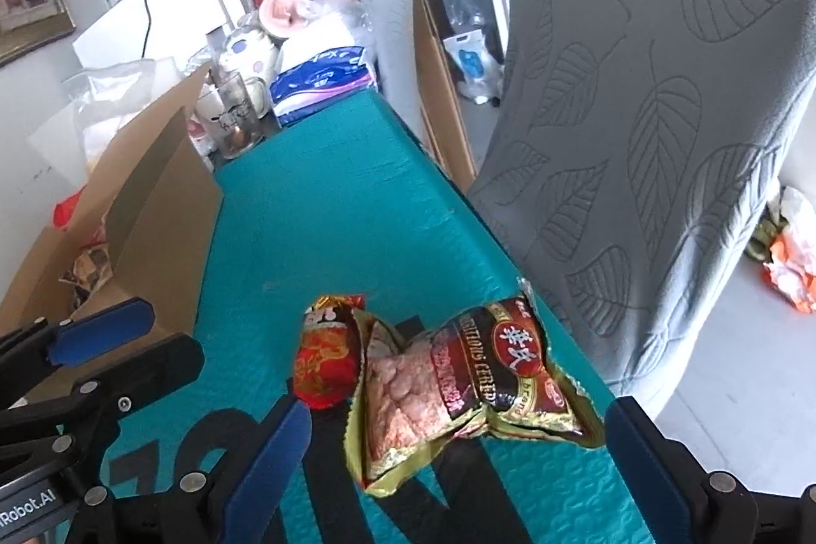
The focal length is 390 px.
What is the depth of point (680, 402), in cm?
83.7
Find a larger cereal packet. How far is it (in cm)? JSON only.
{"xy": [482, 374], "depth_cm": 13.4}
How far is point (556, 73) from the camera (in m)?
0.395
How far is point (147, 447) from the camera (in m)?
0.190
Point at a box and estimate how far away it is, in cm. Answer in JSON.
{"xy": [156, 195], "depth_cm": 24.0}
